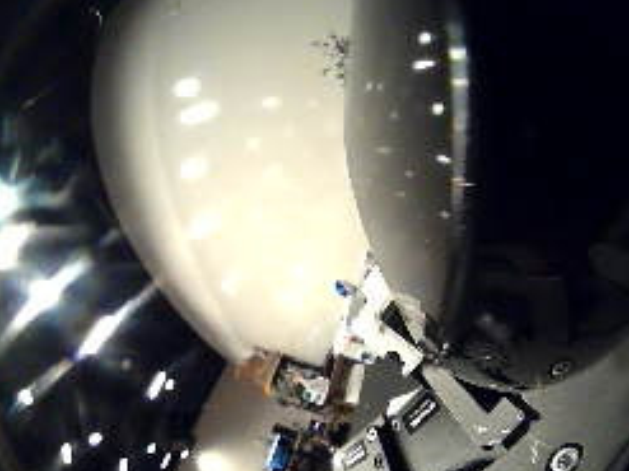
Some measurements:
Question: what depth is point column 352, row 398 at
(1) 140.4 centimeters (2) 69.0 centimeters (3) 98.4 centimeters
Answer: 3

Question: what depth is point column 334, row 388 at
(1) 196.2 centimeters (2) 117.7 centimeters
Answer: 2

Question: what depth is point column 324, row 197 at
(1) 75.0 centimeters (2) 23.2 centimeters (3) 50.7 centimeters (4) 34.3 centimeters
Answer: 1

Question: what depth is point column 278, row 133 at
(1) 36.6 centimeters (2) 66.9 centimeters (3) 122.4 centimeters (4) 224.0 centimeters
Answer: 2

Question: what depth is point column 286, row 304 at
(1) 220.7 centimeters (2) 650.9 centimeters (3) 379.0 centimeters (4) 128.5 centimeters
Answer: 4

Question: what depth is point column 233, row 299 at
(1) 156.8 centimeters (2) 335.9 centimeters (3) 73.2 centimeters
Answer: 1

